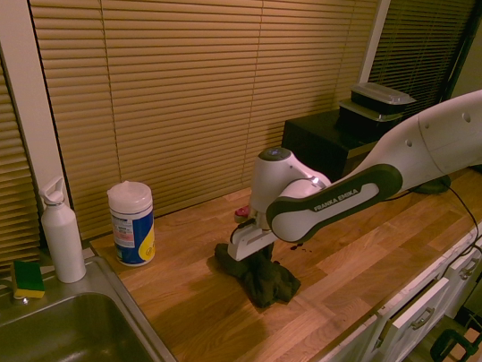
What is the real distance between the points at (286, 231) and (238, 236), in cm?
16.4
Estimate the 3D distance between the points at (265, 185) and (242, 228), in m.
0.114
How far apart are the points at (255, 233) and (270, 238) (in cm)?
7.1
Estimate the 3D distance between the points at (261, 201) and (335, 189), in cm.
20.5
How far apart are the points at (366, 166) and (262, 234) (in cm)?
32.5
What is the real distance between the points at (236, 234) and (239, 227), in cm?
1.8
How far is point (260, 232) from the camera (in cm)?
83.2
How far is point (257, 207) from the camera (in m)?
0.790
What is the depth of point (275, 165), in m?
0.717
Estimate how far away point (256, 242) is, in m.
0.842
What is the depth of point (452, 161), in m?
0.539
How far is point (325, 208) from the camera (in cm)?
62.1
